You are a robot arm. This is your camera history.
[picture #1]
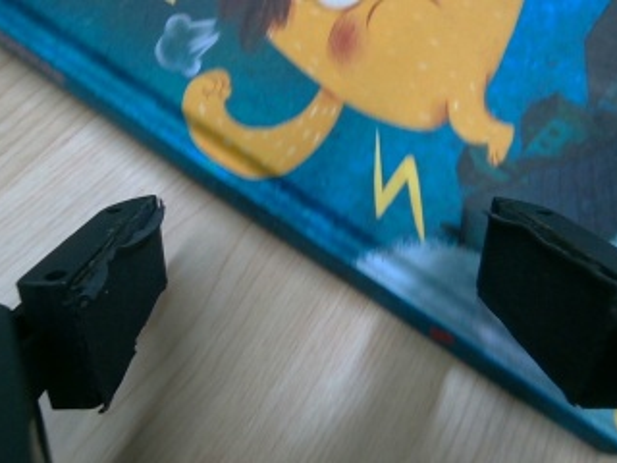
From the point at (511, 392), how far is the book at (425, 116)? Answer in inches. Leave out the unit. 2.8
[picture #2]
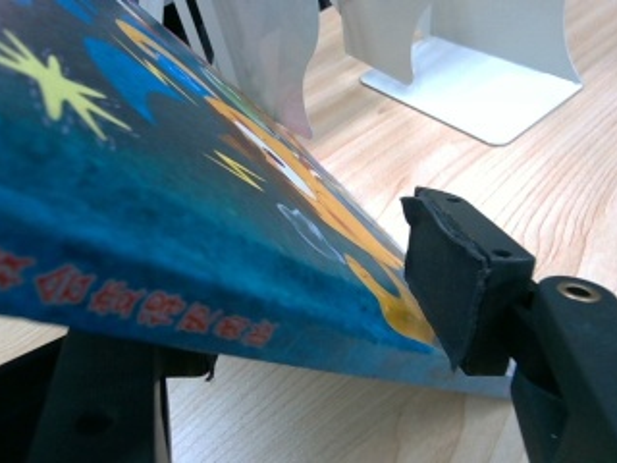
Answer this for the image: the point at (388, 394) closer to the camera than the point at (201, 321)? nope
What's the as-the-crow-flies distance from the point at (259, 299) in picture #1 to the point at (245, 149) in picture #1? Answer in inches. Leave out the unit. 1.5
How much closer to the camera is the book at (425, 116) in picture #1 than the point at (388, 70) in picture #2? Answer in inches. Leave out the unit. 8.2
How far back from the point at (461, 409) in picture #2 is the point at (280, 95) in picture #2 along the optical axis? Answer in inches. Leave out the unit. 4.4
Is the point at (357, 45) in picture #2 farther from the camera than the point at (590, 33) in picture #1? yep
